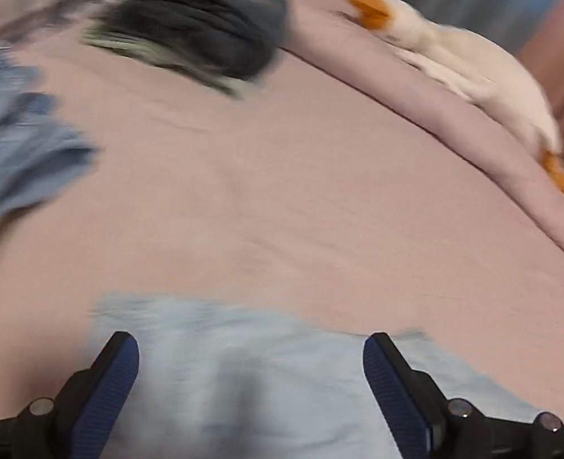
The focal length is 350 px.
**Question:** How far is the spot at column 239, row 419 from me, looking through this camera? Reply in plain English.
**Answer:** The camera is separated from the spot at column 239, row 419 by 0.178 meters.

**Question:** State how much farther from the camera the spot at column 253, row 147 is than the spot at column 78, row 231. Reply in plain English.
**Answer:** How much farther the spot at column 253, row 147 is than the spot at column 78, row 231 from the camera: 0.132 meters.

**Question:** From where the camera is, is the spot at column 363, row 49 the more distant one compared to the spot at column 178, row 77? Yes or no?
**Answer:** Yes.

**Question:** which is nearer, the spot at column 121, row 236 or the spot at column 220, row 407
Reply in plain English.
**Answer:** Of the spot at column 121, row 236 and the spot at column 220, row 407, the shallower in depth is the spot at column 220, row 407.

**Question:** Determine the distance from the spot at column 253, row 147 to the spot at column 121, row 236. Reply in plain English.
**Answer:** As the crow flies, the spot at column 253, row 147 to the spot at column 121, row 236 is 0.170 meters.

